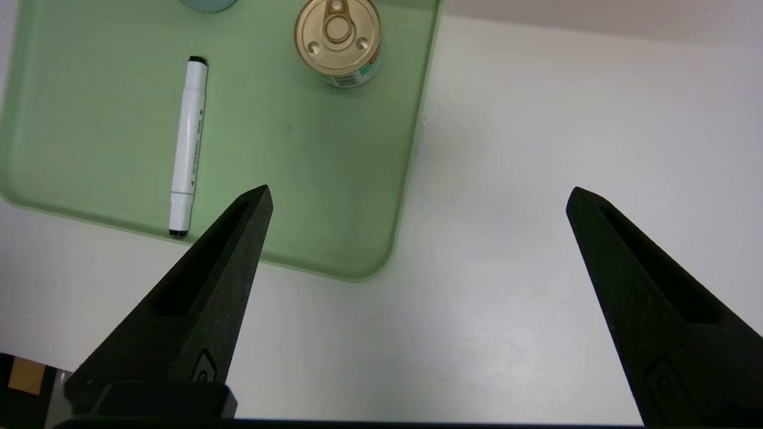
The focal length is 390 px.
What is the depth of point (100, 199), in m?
0.352
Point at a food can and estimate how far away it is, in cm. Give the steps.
Position in the image: (337, 40)
Endpoints: (296, 44), (380, 44)
Span in pixels = 380 - 296 = 84 px
Physical span ~ 6.3 cm
Distance = focal length * physical span / span in pixels = 390 * 6.3 / 84 = 29.2 cm
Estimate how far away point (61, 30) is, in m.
0.359
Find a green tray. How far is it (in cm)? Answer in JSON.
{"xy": [313, 139], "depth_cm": 32.5}
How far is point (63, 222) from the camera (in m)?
0.358
